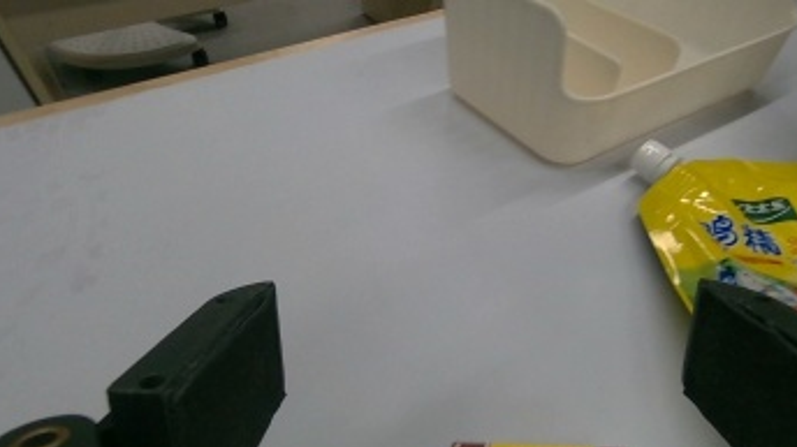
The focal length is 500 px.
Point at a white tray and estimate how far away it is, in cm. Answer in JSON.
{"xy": [580, 72], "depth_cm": 29.2}
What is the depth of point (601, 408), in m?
0.198
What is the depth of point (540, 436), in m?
0.190
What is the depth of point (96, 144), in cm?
31.9
